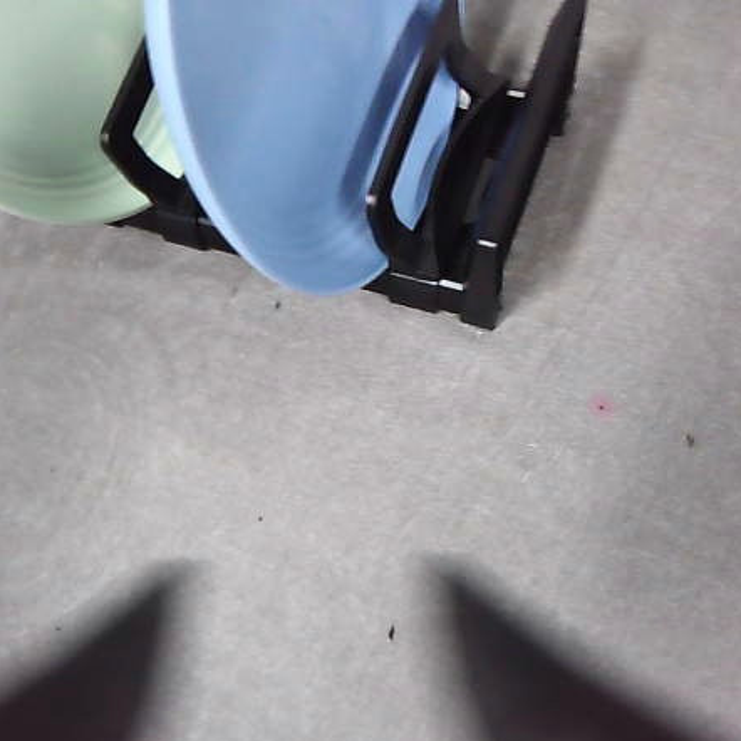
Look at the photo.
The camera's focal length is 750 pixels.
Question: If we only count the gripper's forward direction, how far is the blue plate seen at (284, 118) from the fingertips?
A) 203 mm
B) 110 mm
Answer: A

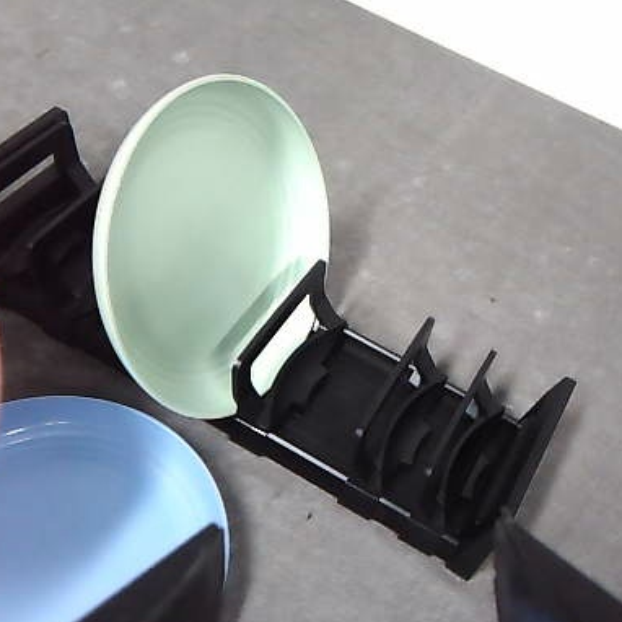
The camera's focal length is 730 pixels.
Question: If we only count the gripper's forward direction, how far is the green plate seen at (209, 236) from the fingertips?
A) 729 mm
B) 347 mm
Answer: B

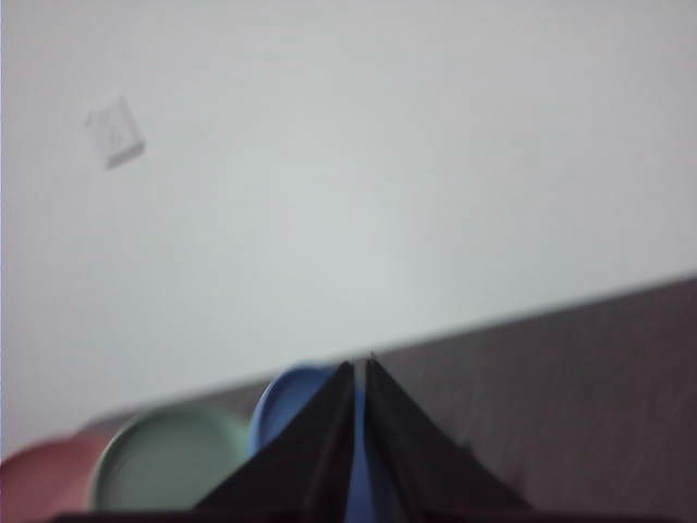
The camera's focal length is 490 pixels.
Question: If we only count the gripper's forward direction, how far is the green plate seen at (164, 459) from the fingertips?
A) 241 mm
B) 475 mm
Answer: A

